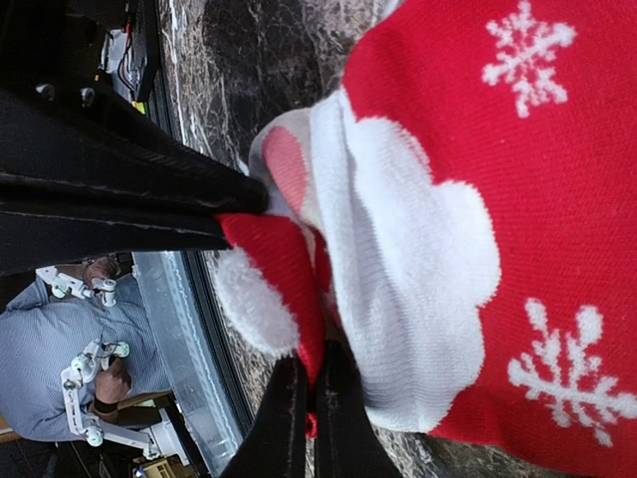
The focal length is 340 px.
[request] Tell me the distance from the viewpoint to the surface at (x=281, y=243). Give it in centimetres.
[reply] 7.4 centimetres
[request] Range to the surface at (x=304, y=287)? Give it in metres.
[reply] 0.074 metres
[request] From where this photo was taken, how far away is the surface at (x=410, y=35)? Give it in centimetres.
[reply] 4.8 centimetres
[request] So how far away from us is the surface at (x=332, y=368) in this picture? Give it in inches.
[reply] 2.6 inches
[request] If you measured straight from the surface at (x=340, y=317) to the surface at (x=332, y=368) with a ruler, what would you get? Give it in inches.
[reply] 0.5 inches
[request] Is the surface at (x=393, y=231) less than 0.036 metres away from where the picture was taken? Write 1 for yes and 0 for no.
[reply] 0
